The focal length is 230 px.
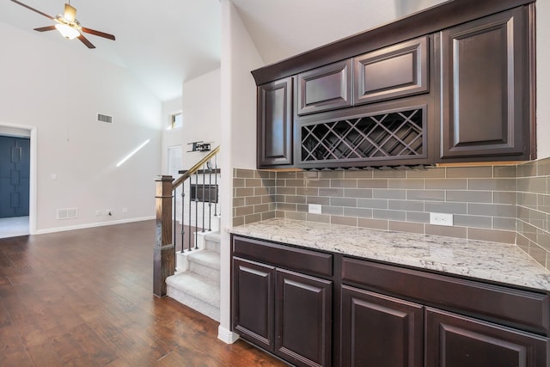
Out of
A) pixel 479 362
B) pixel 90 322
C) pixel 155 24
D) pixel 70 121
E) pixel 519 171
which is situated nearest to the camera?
pixel 479 362

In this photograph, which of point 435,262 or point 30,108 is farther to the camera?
point 30,108

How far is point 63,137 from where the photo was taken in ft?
18.6

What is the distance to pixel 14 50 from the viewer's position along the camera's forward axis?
4.93 metres

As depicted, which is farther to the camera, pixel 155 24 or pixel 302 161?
pixel 155 24

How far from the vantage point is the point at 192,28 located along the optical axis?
15.7 ft

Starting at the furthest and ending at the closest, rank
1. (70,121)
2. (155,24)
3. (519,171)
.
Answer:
(70,121)
(155,24)
(519,171)

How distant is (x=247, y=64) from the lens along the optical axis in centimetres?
205

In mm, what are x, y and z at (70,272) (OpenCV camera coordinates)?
(-2892, 1249, 3260)

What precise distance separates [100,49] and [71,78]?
1029 mm

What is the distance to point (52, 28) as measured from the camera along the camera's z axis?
3.51 meters

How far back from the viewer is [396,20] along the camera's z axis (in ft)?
4.60

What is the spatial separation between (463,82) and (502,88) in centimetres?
17

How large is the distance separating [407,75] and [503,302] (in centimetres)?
126

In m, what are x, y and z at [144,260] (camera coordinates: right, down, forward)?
(-2.09, 1.24, 3.70)

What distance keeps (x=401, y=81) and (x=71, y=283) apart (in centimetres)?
414

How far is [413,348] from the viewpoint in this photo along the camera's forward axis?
45.3 inches

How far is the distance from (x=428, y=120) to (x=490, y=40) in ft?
1.53

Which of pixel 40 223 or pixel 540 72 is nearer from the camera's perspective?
pixel 540 72

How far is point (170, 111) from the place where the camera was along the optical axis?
775cm

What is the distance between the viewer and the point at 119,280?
119 inches

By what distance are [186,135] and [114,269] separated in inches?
165

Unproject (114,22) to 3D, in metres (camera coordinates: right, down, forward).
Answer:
(-3.52, -3.53, 5.08)
